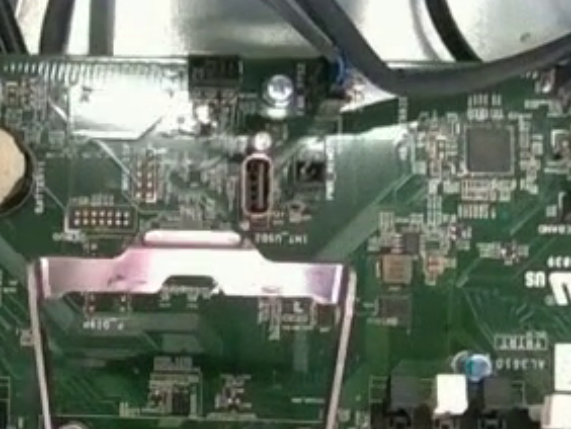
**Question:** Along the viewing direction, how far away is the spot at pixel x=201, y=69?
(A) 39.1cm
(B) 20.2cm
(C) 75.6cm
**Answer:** B

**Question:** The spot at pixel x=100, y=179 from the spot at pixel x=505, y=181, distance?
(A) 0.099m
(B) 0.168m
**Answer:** A

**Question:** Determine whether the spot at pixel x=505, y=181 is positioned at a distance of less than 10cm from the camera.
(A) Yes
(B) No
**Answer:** B

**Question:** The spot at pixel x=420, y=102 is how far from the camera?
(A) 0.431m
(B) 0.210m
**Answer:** B

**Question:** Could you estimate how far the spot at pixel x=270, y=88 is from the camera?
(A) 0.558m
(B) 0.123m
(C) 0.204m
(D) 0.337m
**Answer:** C

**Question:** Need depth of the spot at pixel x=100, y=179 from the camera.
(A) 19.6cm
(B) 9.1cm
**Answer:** A

